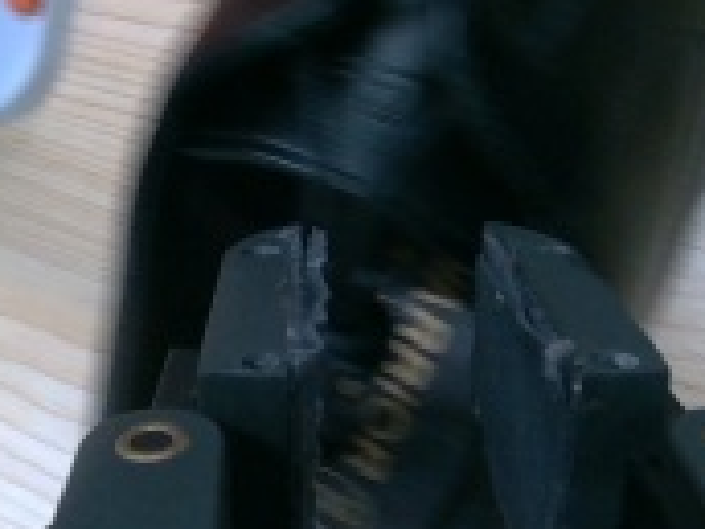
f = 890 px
Could you estimate how far the surface at (219, 26) is from the camera?
A. 8 inches
B. 5 inches
C. 3 inches
D. 12 inches
Answer: B
Could you estimate how far the surface at (116, 465) is from the camera?
A. 1 inch
B. 3 inches
Answer: B
Could you estimate how far the surface at (420, 293) is from the camera?
A. 3 inches
B. 4 inches
Answer: B
